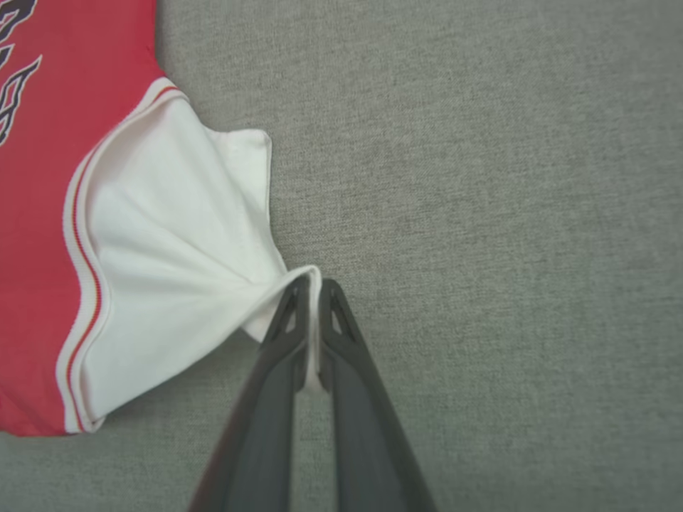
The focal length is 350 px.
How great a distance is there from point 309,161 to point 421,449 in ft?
0.38

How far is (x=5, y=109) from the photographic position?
0.17m

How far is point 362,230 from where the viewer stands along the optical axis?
13.8 cm

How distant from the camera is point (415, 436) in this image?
123 millimetres

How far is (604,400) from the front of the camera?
0.399 feet

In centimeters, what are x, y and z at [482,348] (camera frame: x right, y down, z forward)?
(4.8, 3.2, 12.7)

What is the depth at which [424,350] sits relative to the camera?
12.8cm

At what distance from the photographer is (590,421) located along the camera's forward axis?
0.396 feet

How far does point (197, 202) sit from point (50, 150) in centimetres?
9.5

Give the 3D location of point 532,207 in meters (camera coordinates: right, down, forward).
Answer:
(0.069, -0.018, 0.135)

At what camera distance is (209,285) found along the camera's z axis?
12.2 cm

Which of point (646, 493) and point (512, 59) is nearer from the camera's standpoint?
point (646, 493)

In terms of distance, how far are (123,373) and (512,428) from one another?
14.0cm

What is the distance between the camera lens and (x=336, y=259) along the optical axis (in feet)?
0.45

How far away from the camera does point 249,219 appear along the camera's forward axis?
0.13 meters

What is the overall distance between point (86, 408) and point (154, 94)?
0.446 feet

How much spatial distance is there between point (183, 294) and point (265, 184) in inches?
2.19

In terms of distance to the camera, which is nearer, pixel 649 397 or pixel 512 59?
pixel 649 397

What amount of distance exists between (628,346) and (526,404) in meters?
0.04

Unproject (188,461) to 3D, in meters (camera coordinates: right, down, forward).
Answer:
(-0.060, 0.081, 0.130)
